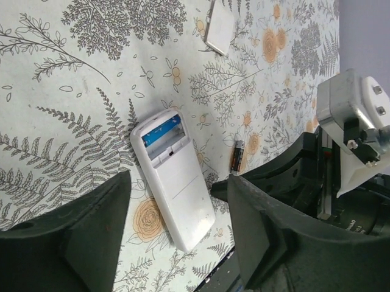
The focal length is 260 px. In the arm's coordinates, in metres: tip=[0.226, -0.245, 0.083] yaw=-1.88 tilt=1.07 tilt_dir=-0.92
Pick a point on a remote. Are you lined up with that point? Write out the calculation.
Remote: at (174, 179)
Going straight down, the gripper lands at: (109, 168)
Error right in the image ≈ 0.051 m
Error up in the image ≈ -0.013 m
Image right, in the arm's axes = (cos(yaw), sin(yaw)) = (cos(-1.88), sin(-1.88)) = (-0.304, -0.953)
Image up, in the arm's axes = (-sin(yaw), cos(yaw)) = (0.953, -0.304)
Move = error right × image right + error up × image up = 0.051 × (-0.304, -0.953) + (-0.013) × (0.953, -0.304) = (-0.028, -0.045) m
New position = tip + move = (0.226, -0.245) + (-0.028, -0.045) = (0.198, -0.290) m
Distance to move = √((-0.028)² + (-0.045)²) = 0.053 m
Lined up (within 0.02 m)? 0.053 ≥ 0.02, so no
